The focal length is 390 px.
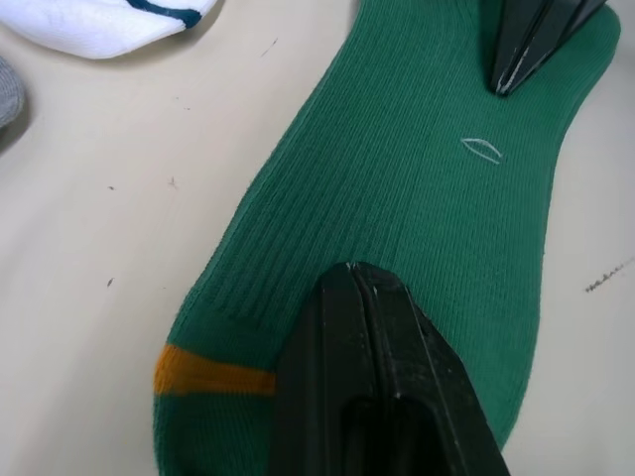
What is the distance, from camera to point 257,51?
0.476 feet

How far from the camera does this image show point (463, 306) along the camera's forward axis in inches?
3.93

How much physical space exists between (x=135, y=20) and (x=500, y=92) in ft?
0.410

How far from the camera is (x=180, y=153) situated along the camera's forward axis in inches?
4.88

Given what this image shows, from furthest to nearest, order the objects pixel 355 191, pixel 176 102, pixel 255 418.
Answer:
pixel 176 102 > pixel 355 191 > pixel 255 418

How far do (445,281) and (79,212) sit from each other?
0.106 m

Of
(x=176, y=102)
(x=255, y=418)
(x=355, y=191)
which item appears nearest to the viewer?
(x=255, y=418)

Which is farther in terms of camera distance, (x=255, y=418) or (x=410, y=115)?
(x=410, y=115)

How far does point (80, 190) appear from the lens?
0.117 m

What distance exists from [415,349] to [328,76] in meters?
0.093

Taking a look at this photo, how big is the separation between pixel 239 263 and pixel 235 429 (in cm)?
3.5

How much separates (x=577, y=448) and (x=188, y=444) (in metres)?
0.093

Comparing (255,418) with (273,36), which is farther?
(273,36)

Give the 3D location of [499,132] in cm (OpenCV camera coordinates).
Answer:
(5.9, -3.4, 12.6)

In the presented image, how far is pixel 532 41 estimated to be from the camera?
0.396 feet

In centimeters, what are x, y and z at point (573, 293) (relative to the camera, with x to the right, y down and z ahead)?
(7.4, 1.6, 11.2)

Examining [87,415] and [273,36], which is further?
[273,36]

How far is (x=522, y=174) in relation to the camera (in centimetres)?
12.1

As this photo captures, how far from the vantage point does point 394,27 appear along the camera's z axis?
0.135 metres

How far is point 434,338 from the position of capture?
2.65 inches

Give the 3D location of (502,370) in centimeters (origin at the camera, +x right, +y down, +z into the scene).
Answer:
(4.6, 3.3, 9.6)

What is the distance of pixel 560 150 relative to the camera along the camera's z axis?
0.129 m

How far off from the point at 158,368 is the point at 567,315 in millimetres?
107
